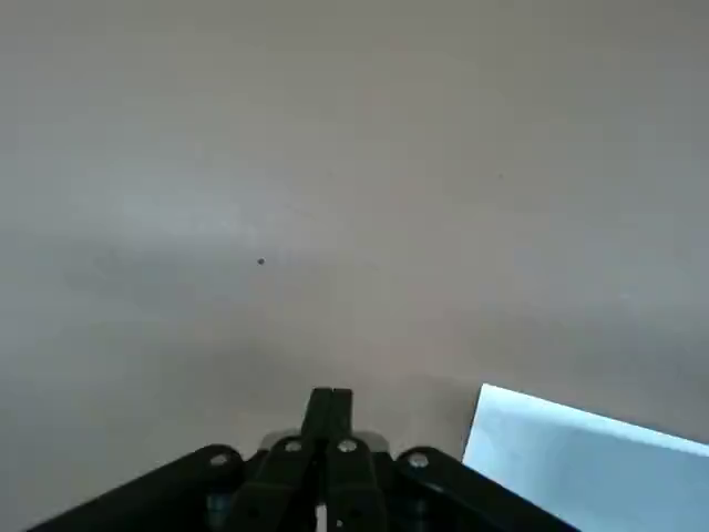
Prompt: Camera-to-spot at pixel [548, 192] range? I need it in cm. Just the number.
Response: 22.4

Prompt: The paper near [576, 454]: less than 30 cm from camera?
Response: Yes.

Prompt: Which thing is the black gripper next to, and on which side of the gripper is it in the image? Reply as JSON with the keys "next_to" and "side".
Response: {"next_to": "flat pale blue-white item", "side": "right"}

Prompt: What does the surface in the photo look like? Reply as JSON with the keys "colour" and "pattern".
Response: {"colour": "greyish beige", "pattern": "plain"}

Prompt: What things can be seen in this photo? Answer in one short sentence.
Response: A black gripper, a flat pale blue-white item with straight edges, and a small dark speck on a plain greyish surface.

